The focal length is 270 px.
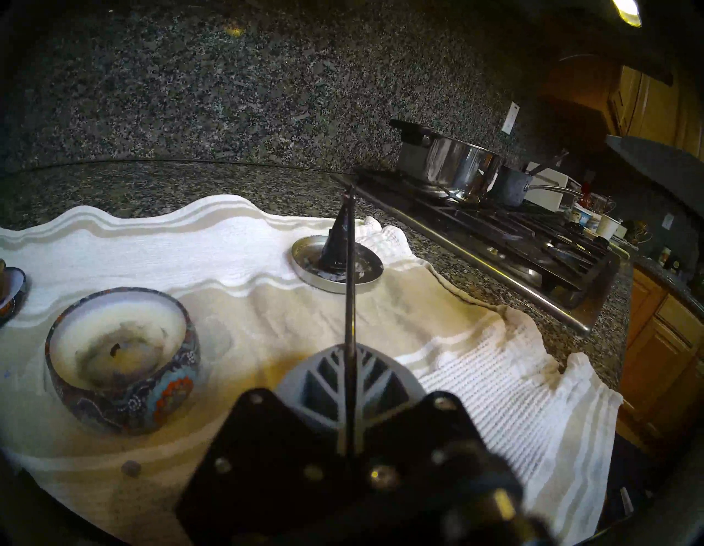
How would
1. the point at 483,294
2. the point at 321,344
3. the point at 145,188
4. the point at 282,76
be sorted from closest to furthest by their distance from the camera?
1. the point at 321,344
2. the point at 483,294
3. the point at 145,188
4. the point at 282,76

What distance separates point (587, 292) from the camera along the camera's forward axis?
13.84 inches

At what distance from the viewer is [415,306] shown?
213 millimetres

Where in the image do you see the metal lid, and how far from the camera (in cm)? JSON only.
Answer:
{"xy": [365, 280], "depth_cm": 22.4}

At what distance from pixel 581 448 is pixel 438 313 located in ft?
0.43

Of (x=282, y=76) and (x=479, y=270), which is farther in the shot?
(x=282, y=76)

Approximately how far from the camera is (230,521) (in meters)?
0.04

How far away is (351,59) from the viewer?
49.2cm

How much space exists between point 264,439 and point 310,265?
16.6 centimetres

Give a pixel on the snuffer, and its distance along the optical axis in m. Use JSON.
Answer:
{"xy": [350, 305], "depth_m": 0.134}

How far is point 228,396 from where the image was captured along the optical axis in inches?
4.45

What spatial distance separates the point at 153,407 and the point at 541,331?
296 mm

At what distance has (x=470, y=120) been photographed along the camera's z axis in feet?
2.57

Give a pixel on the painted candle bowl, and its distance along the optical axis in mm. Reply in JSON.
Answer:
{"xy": [121, 355], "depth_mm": 94}

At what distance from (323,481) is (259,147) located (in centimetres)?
55.4

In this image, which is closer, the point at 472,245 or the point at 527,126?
the point at 472,245

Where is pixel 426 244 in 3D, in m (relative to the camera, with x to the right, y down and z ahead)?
(0.103, -0.036, 0.356)

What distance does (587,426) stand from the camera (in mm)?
138

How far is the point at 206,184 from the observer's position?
35.7 centimetres

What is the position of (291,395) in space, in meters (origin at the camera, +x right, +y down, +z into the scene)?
(-0.019, 0.040, 0.085)
